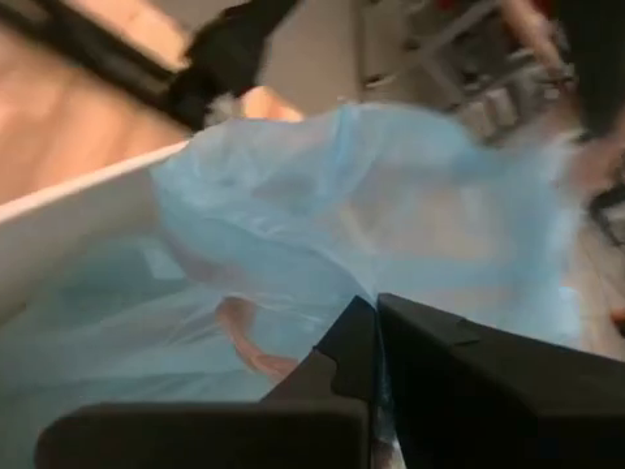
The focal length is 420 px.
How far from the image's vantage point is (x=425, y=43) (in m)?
2.816

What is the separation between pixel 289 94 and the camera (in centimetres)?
218.3

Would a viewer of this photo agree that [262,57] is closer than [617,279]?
Yes

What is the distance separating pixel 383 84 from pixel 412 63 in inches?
9.69

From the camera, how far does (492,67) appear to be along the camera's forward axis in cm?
323.1

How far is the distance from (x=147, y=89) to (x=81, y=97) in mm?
79

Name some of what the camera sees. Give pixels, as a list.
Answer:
- bag (369, 222)
- white bin (31, 248)

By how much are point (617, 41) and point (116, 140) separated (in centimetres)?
50.7

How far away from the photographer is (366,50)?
10.041 ft

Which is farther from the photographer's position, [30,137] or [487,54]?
[487,54]

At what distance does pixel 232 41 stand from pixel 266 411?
48.7cm

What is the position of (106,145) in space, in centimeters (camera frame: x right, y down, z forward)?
(-23.6, -10.2, 49.2)

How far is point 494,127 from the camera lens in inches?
133.53

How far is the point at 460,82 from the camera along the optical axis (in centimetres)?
315.5

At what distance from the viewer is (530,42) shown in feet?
8.923

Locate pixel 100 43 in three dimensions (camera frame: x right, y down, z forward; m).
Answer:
(-0.250, -0.226, 0.509)

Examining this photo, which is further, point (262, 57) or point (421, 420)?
point (262, 57)

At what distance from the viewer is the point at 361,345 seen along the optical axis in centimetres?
7.5
